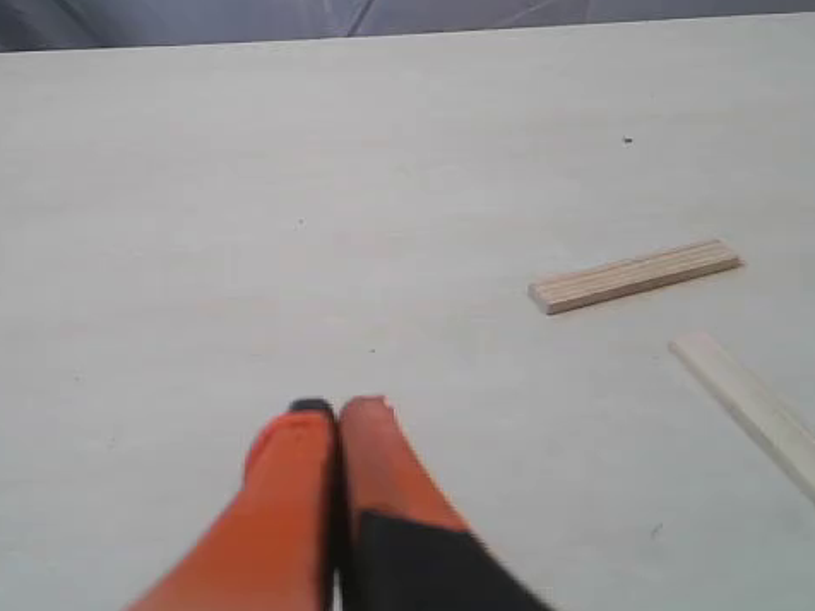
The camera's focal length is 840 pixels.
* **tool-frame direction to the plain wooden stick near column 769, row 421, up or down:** down
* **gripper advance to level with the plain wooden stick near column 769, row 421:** 19.6 centimeters
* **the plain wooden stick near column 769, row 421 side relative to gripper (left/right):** right
